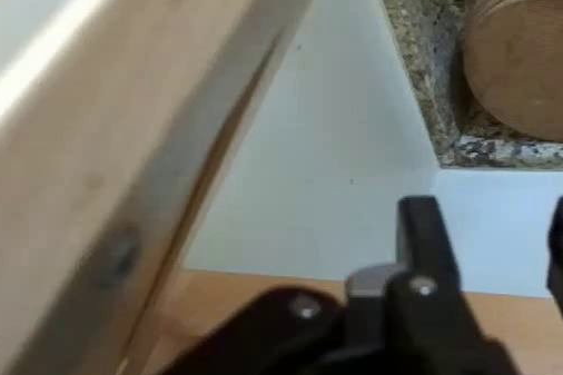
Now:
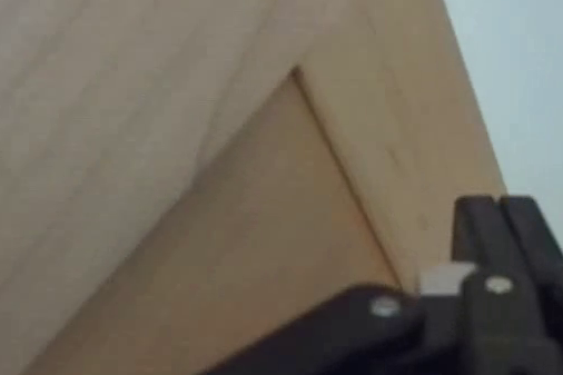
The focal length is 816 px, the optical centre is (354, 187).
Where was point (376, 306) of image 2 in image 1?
on the gripper
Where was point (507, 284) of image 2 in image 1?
on the gripper
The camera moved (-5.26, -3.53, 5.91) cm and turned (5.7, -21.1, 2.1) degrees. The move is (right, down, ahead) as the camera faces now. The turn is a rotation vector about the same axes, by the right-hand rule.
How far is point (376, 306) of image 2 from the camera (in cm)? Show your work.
Match in image 1: it moves with the camera, so can't triangulate
Depth by eye: about 11.9 cm
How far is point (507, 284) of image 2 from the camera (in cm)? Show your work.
Match in image 1: it moves with the camera, so can't triangulate
Depth by eye: about 12.9 cm
